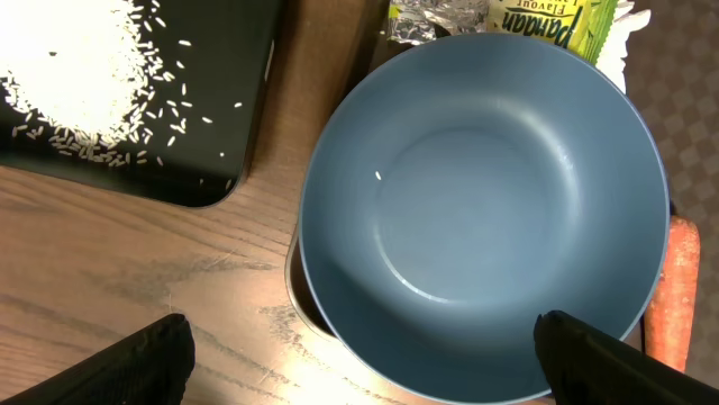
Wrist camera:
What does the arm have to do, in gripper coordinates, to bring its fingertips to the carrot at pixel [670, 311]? In the end effector's own frame, reaching the carrot at pixel [670, 311] takes a move of 19.7 centimeters to the right, 9.1 centimeters down and 10.7 centimeters forward.
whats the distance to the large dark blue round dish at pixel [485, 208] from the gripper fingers About 17.1 centimeters.
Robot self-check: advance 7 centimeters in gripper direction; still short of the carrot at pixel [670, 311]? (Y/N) Y.
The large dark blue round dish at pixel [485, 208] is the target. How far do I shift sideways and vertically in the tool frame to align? It's 8.2 centimeters to the right and 3.7 centimeters down in the gripper's frame.
